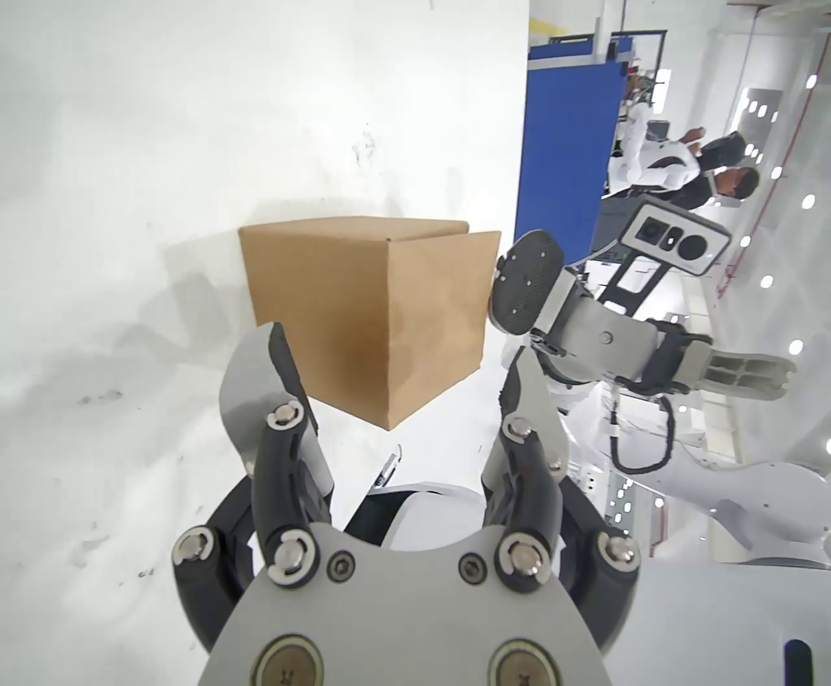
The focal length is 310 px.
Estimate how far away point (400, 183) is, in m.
0.237
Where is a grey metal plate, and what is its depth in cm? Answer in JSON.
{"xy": [405, 622], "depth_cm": 5.0}
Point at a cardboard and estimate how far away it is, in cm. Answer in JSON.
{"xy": [382, 306], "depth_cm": 11.3}
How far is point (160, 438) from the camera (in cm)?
12.9
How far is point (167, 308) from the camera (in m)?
0.121
